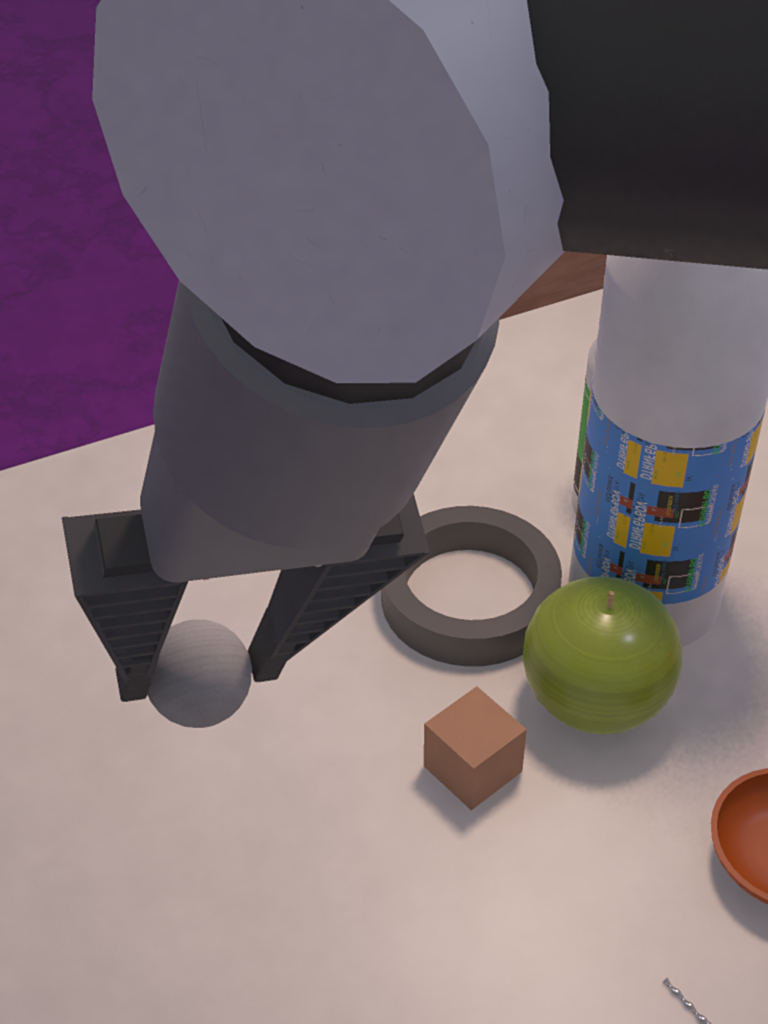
Is the spot at pixel (703, 6) in front of the spot at pixel (622, 261), as seen from the camera?
a: Yes
b: No
a
What is the distance between the block seen at (474, 747) and the bottle seen at (672, 430), measured point to point?
a: 7.3 inches
b: 2.0 inches
c: 3.9 inches
a
Does the bottle seen at (672, 430) sit beyond the 62 inches mark from the camera?
a: No
b: Yes
a
Need depth of the block seen at (474, 747) from the camera.
a: 29.6 inches
b: 17.9 inches
a
